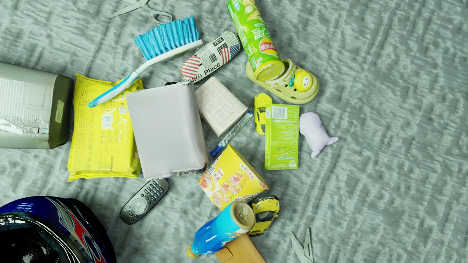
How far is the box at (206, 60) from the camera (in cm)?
79.4
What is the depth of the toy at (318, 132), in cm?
83.0
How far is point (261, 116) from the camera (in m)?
0.81
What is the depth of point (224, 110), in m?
0.74
